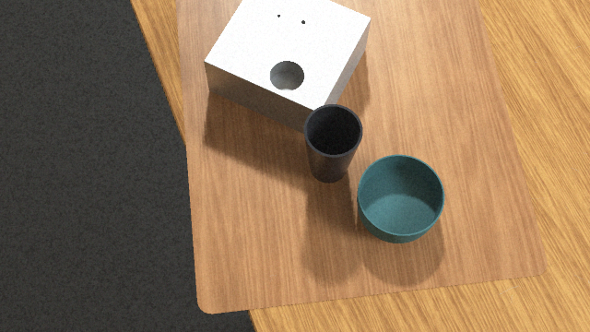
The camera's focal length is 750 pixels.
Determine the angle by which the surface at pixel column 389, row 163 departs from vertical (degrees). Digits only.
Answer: 5
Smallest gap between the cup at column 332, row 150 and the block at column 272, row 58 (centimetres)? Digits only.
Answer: 0.8
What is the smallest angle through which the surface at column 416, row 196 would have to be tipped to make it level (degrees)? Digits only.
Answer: 0
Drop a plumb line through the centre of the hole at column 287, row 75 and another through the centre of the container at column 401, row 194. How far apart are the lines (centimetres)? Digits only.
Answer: 19.5
